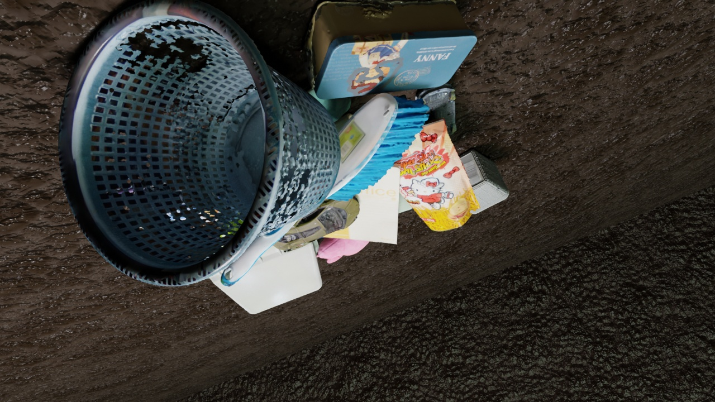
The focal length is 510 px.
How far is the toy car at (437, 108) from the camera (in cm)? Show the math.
Edge pixels: (450, 84), (450, 134)
Real size across the line of sight ≈ 7.1 cm
Size in the image = 134 - 84 = 50 px
Depth = focal length * real size / size in the image = 510 * 7.1 / 50 = 72.4 cm
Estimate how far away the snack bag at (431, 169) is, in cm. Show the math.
Edge pixels: (423, 127), (463, 224)
Real size across the line of sight ≈ 16.3 cm
Size in the image = sqrt((463 - 423)^2 + (224 - 127)^2) = 105 px
Depth = focal length * real size / size in the image = 510 * 16.3 / 105 = 79.2 cm
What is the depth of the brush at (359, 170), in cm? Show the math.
Edge pixels: (389, 95), (231, 285)
Real size across the line of sight ≈ 29.4 cm
Size in the image = sqrt((389 - 231)^2 + (285 - 95)^2) = 247 px
Depth = focal length * real size / size in the image = 510 * 29.4 / 247 = 60.7 cm
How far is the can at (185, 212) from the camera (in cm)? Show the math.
Edge pixels: (123, 205), (247, 214)
Real size across the line of sight ≈ 17.0 cm
Size in the image = sqrt((247 - 123)^2 + (214 - 205)^2) = 124 px
Depth = focal length * real size / size in the image = 510 * 17.0 / 124 = 69.9 cm
